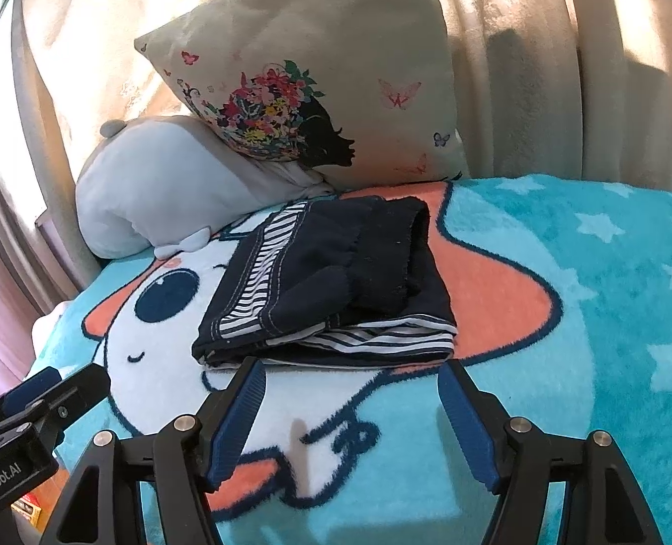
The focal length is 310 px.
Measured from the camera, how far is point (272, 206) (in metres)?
0.39

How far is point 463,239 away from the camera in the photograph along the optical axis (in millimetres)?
247

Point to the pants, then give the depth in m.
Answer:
(325,286), 0.162 m

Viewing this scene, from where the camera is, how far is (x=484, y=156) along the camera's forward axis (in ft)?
1.07

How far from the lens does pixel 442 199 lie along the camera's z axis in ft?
0.98

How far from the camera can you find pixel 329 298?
0.16m

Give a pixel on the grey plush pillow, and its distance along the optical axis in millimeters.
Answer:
[156, 186], 337 millimeters

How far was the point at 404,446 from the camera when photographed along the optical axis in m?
0.13

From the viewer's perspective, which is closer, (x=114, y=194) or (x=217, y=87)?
(x=217, y=87)

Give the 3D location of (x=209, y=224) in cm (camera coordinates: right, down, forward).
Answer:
(-16.7, -6.4, 37.8)

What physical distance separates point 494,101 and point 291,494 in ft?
1.32

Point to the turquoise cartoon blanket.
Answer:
[628,315]

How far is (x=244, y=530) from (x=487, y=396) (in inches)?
5.28

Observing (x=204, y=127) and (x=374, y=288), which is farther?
(x=204, y=127)

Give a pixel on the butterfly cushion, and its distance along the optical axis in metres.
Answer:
[316,87], 0.254 metres

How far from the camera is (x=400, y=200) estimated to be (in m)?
0.21

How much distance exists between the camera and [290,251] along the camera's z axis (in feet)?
0.64

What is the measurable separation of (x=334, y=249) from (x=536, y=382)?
14.4cm

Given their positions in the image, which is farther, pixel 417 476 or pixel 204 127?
pixel 204 127

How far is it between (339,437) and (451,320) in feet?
0.30

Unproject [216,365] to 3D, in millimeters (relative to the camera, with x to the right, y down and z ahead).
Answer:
(-83, 64, 194)
